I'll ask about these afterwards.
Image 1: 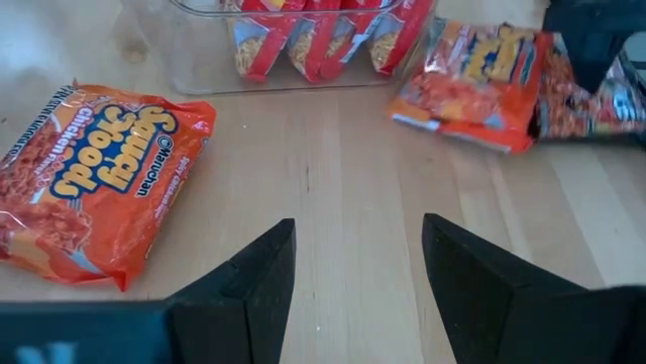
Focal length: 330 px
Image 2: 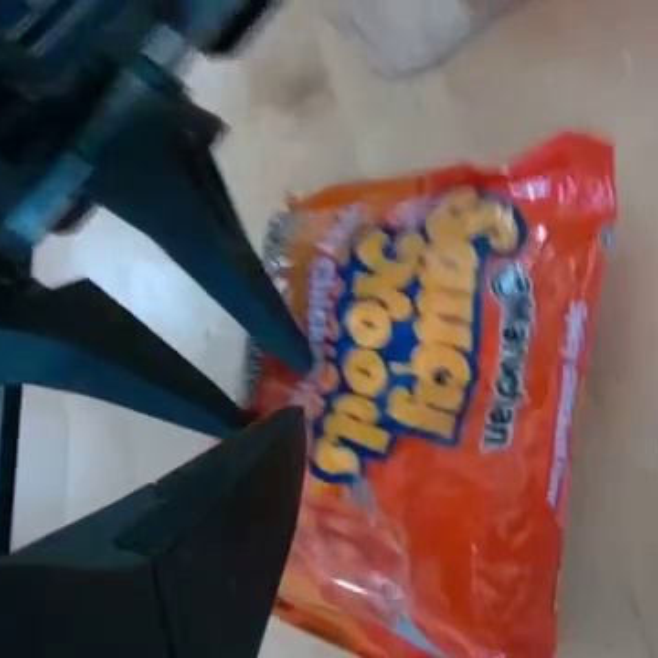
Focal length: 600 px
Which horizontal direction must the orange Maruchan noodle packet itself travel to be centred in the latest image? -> left
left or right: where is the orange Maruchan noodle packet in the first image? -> left
